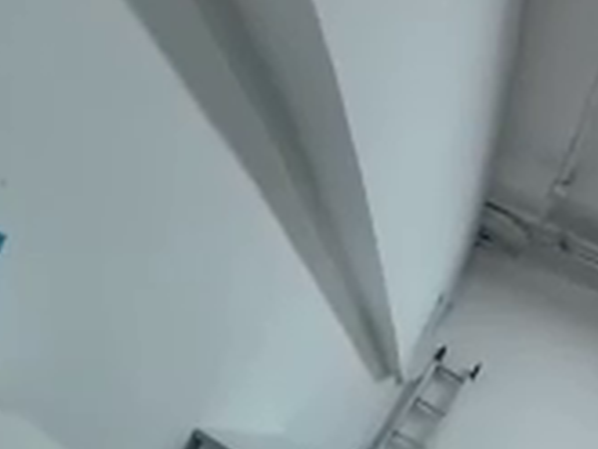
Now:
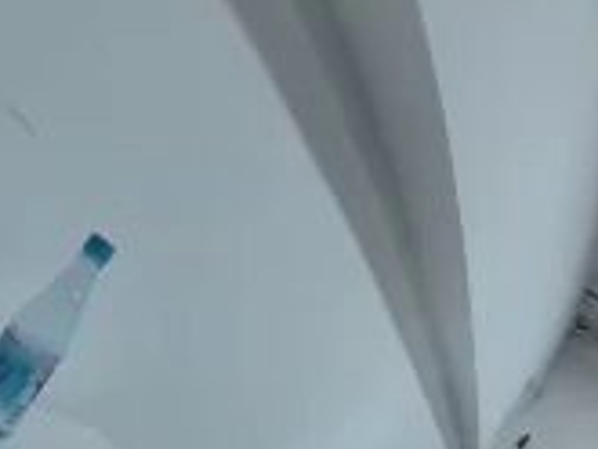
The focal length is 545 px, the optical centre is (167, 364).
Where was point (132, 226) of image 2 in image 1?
[24, 206]
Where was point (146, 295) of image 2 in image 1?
[47, 272]
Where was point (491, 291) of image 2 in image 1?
[393, 219]
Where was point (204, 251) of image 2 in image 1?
[101, 219]
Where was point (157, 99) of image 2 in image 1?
[31, 70]
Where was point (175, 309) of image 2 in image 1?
[79, 281]
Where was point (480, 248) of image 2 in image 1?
[378, 179]
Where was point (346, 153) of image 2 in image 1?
[235, 101]
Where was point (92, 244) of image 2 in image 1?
out of view
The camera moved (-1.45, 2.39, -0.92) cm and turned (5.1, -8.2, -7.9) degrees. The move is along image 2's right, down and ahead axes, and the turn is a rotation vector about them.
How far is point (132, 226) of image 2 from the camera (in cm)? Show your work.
Same point in image 1: (24, 206)
Lens distortion: too large to triangulate
Estimated depth: about 69.9 cm
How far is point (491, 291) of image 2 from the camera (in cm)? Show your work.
Same point in image 1: (393, 219)
Lens distortion: too large to triangulate
Estimated depth: about 146.2 cm
